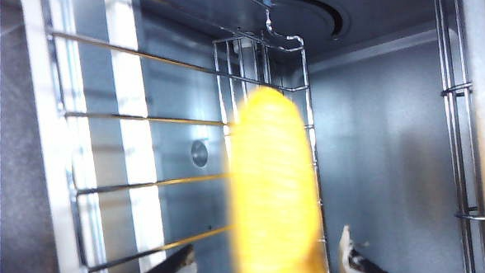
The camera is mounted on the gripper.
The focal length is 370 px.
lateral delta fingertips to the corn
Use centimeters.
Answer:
0.3 cm to the right
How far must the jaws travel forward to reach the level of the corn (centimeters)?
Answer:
3.3 cm
